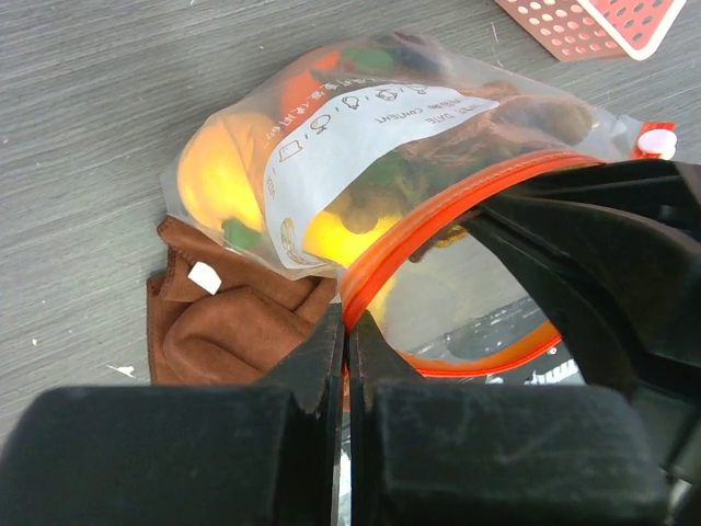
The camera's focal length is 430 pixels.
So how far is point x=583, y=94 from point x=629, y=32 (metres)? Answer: Estimated: 0.08m.
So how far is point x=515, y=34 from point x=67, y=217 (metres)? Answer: Estimated: 0.40m.
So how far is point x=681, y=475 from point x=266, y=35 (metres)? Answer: Estimated: 0.34m.
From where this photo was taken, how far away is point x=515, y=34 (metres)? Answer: Approximately 0.38m.
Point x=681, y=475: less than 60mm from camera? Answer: no
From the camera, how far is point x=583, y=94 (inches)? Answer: Around 17in.
